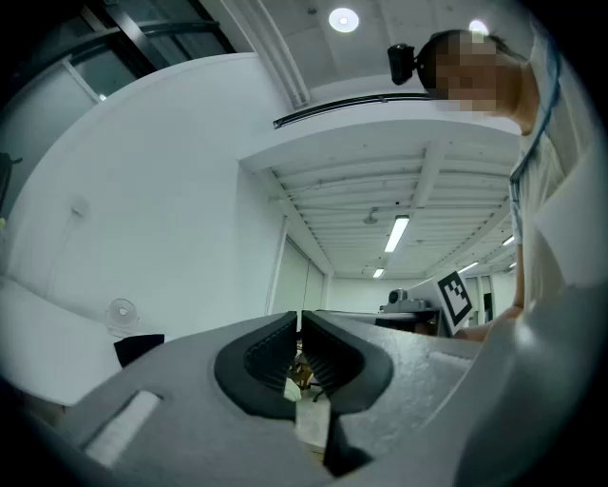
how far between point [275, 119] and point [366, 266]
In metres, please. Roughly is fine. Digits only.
4.6
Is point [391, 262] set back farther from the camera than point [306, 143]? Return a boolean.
true
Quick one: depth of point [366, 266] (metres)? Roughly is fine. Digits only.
4.4
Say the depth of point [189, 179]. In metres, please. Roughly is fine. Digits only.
0.9
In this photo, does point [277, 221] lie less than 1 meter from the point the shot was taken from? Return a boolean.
false
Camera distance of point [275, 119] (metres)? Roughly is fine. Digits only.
2.1
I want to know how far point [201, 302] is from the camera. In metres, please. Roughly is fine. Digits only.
1.0
